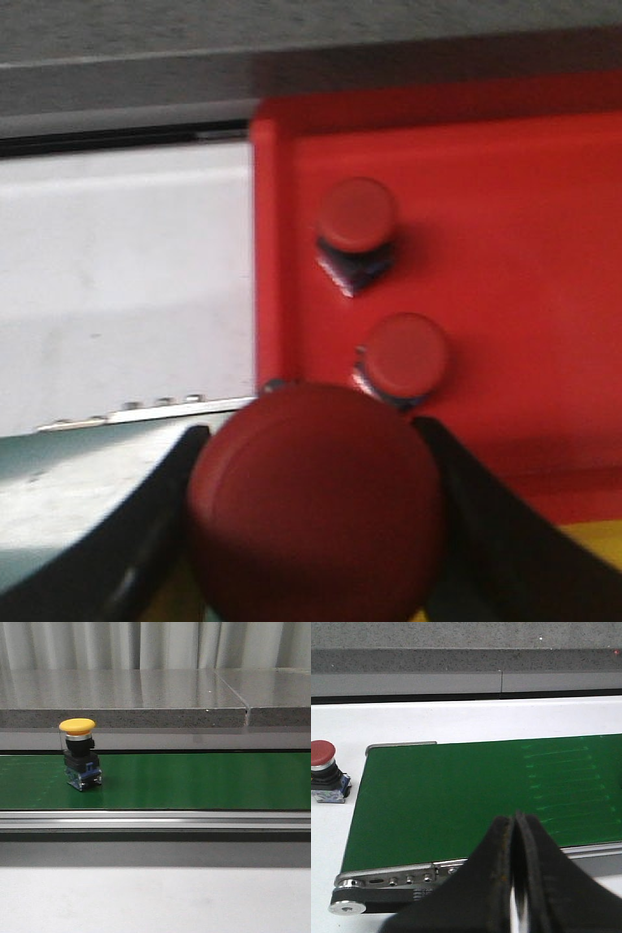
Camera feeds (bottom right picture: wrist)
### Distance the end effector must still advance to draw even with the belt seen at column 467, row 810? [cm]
18.4

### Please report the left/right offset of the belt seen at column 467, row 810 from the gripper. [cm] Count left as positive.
4.2

